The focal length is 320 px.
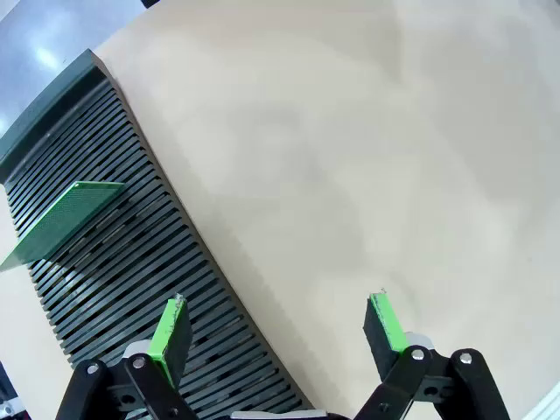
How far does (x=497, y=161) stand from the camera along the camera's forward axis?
0.234 m

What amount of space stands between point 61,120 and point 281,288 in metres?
0.266

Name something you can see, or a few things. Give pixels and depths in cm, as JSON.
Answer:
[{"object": "green dotted rectangular PCB", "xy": [65, 220], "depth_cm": 20.8}, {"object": "black ribbed plastic rack", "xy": [131, 290], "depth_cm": 22.7}]

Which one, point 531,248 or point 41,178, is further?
point 41,178

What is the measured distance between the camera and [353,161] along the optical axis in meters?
0.246

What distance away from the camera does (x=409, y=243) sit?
234mm

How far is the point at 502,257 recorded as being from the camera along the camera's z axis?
0.734ft

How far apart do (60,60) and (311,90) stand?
2.019 metres

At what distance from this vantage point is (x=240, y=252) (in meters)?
0.245

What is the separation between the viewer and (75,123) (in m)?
0.255

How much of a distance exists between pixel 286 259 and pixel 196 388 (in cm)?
12.4

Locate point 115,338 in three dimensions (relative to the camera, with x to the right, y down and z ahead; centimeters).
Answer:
(-13.4, 10.1, 22.3)

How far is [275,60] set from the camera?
26.5 cm

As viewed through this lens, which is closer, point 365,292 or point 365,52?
point 365,292

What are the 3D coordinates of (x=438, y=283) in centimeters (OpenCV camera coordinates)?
(12.7, 5.4, 22.7)

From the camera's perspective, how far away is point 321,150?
0.819 ft

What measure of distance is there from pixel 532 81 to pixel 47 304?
1.772ft
